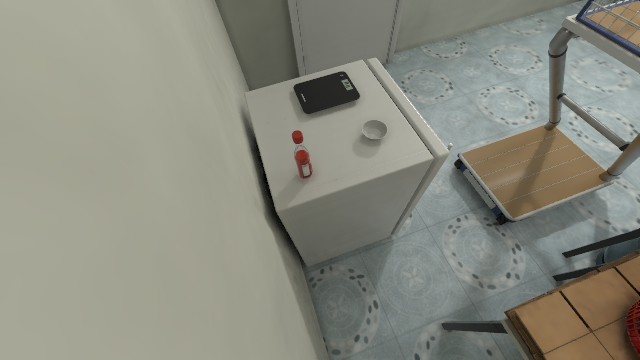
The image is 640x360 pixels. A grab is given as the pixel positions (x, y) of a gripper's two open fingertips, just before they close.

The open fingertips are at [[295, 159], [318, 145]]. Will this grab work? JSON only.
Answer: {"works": false, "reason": "misses"}

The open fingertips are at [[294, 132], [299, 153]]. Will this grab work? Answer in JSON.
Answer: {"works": true}

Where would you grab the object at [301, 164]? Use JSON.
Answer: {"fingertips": [[287, 150], [310, 136]]}

